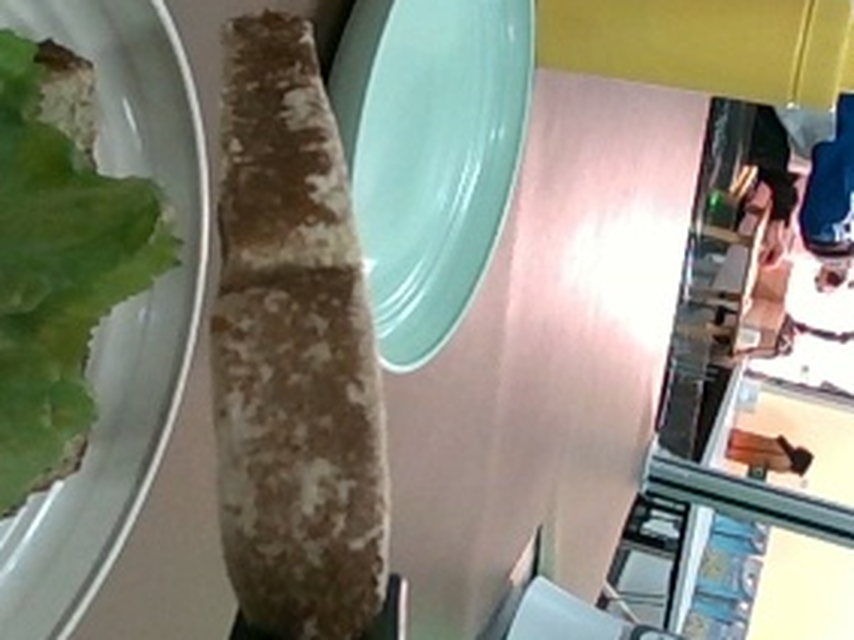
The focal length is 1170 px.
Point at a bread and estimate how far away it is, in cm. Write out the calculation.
Position in the image: (291, 324)
Edges: (211, 338), (371, 331)
Span in pixels = sqrt((371 - 211)**2 + (338 - 331)**2) = 160 px
True span ~ 1.8 cm
Depth = focal length * true span / span in pixels = 1170 * 1.8 / 160 = 13.2 cm
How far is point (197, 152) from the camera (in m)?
0.309
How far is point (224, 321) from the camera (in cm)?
13.6
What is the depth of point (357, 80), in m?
0.408
